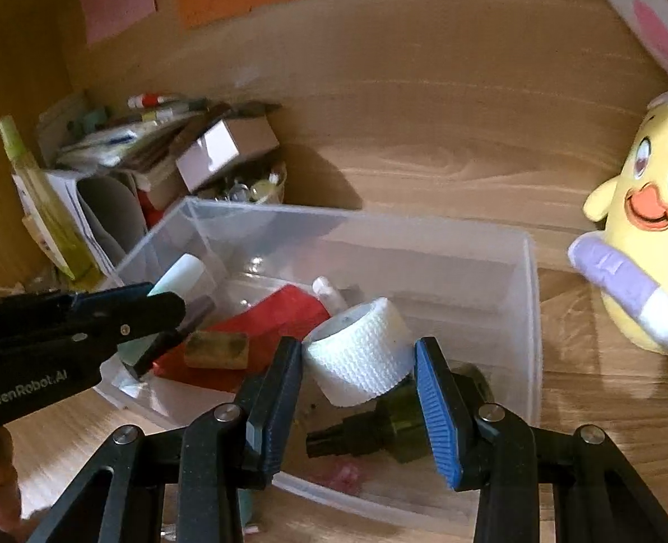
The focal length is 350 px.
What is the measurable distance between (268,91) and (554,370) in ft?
1.090

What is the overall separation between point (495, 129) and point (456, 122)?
0.034m

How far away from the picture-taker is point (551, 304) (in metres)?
0.226

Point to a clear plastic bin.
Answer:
[527,328]

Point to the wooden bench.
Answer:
(613, 428)

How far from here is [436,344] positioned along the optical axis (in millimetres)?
109

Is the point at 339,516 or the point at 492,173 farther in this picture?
the point at 492,173

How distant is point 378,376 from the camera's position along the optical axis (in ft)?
0.355

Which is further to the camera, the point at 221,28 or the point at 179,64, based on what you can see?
the point at 179,64

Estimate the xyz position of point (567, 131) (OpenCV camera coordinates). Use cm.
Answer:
(18.9, -11.4, 21.9)

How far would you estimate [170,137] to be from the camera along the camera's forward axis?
28.0 centimetres

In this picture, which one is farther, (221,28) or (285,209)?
(221,28)

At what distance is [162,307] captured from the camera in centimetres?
15.7

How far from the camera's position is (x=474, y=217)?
1.009 feet

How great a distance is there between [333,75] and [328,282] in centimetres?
17.6

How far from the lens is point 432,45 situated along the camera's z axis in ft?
0.718

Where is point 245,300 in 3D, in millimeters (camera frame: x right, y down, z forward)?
(-73, 24, 278)

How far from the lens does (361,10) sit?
0.711 ft

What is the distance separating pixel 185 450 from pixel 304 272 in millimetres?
209
